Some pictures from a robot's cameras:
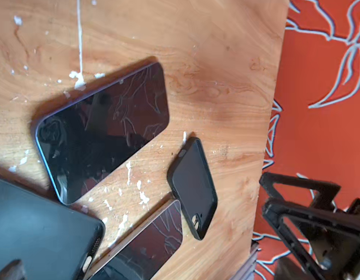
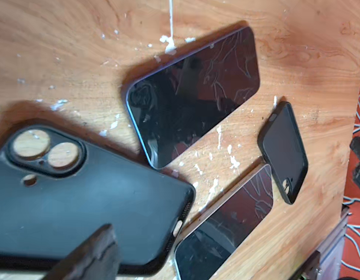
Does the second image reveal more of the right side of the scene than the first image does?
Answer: no
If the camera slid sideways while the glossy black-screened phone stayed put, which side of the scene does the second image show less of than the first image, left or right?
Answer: right
